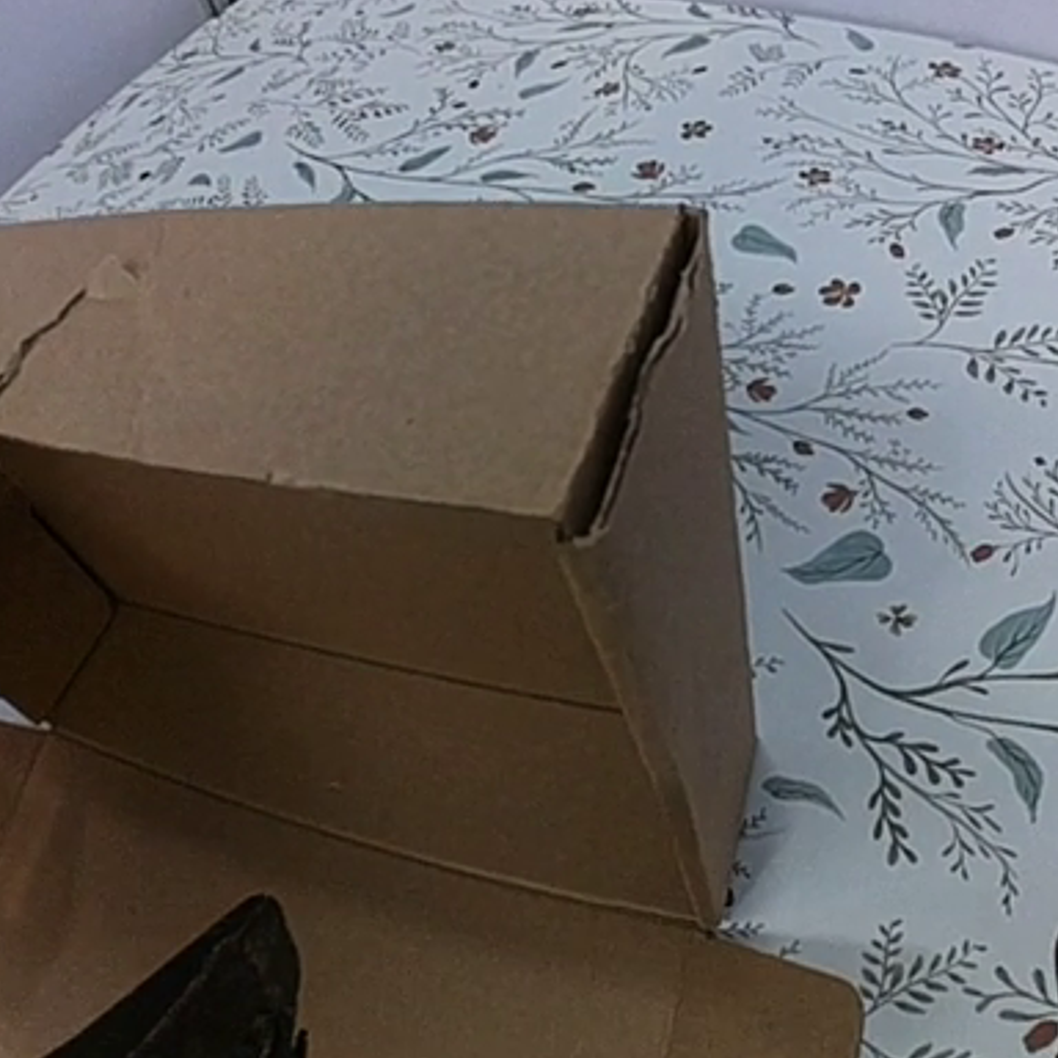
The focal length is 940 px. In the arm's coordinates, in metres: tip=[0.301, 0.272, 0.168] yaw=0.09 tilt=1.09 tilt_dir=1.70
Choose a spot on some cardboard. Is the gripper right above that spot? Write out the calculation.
Cardboard: pixel (450, 444)
Spot straight below the gripper: (722, 1032)
Offset right in the picture ≈ -0.023 m
Offset up in the picture ≈ 0.053 m
Picture right, in the arm's axes = (cos(yaw), sin(yaw)) = (cos(0.09), sin(0.09)) = (0.996, 0.090)
Picture up, in the arm's axes = (-sin(yaw), cos(yaw)) = (-0.090, 0.996)
Move = offset right × picture right + offset up × picture up = -0.023 × (0.996, 0.090) + 0.053 × (-0.090, 0.996) = (-0.028, 0.051) m
Target = tip + move = (0.301, 0.272) + (-0.028, 0.051) = (0.273, 0.323) m
Distance to move = √((-0.028)² + 0.051²) = 0.058 m
Lined up (within 0.02 m)? 0.058 ≥ 0.02, so no
